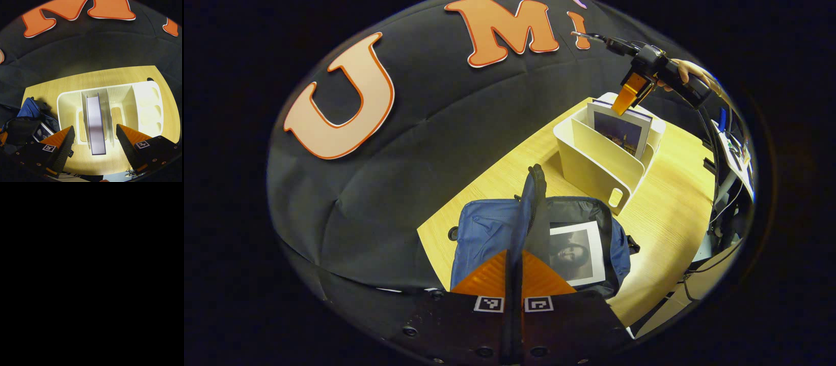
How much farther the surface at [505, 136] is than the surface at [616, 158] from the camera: 22.0 centimetres.
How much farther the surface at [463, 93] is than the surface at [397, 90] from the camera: 11.5 centimetres.
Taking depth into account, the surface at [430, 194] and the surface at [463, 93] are 37.8 centimetres apart.
